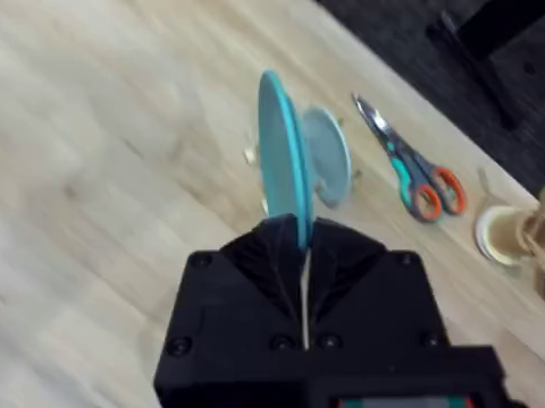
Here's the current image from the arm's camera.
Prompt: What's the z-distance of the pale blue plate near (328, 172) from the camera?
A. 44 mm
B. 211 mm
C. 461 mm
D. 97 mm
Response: C

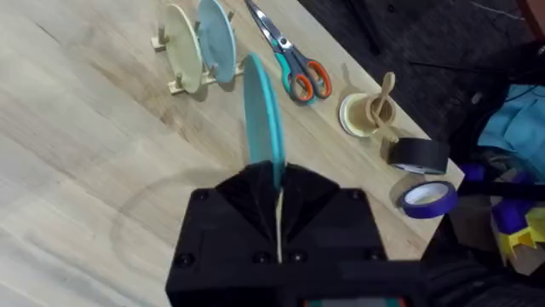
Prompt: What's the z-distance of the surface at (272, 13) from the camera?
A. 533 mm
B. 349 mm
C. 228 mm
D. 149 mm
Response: A

